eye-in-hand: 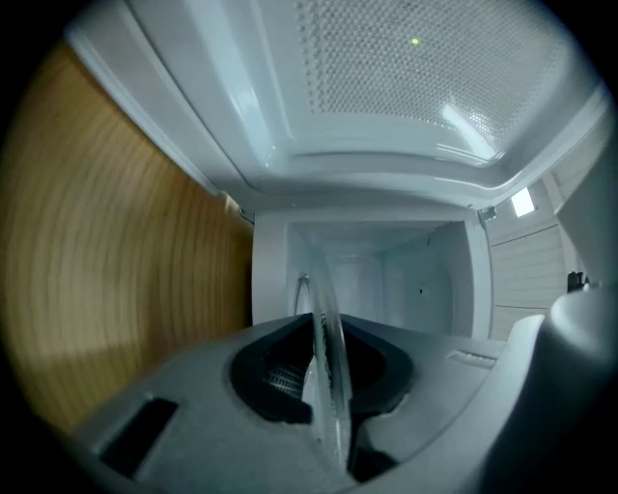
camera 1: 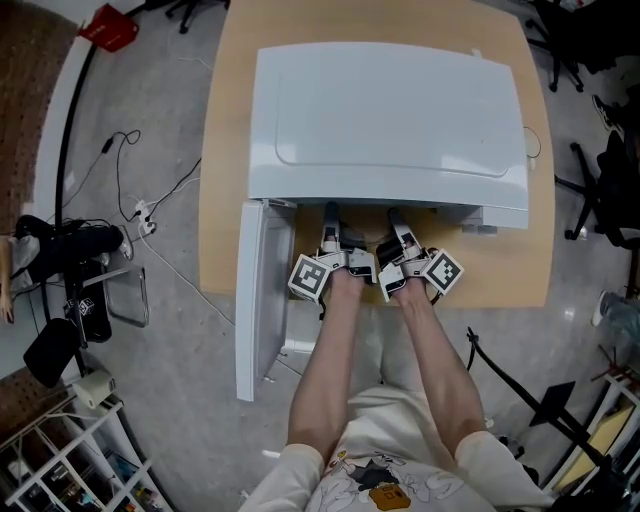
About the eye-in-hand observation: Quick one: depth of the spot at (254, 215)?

0.117 m

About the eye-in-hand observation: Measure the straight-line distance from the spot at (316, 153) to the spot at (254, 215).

0.072 m

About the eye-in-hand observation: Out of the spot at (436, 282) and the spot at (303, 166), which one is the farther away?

the spot at (436, 282)

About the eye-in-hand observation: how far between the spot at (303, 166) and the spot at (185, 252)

0.090 m

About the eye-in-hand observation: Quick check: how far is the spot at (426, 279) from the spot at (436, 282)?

0.018 m

